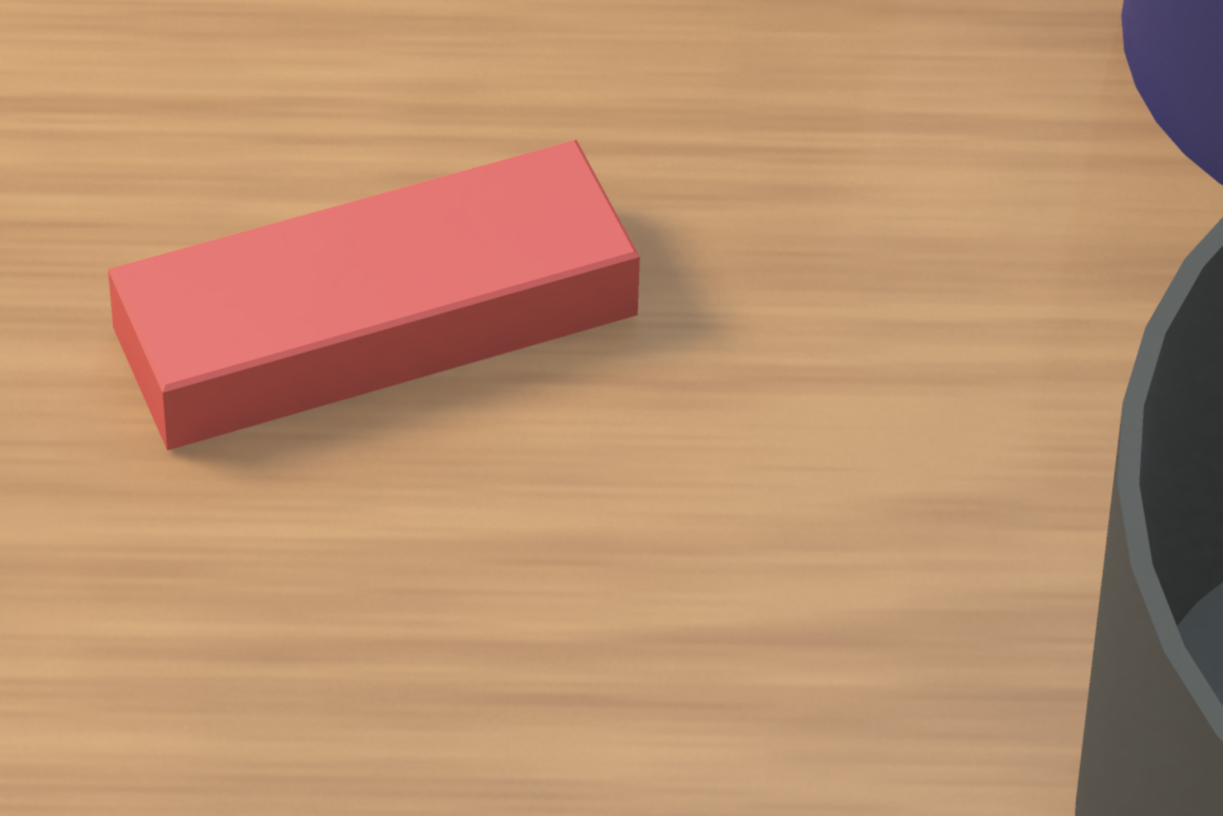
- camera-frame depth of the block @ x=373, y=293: 31 inches
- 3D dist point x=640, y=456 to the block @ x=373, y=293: 2 inches
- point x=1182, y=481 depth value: 28 inches
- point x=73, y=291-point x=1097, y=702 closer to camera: Point x=1097, y=702
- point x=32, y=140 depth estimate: 32 inches
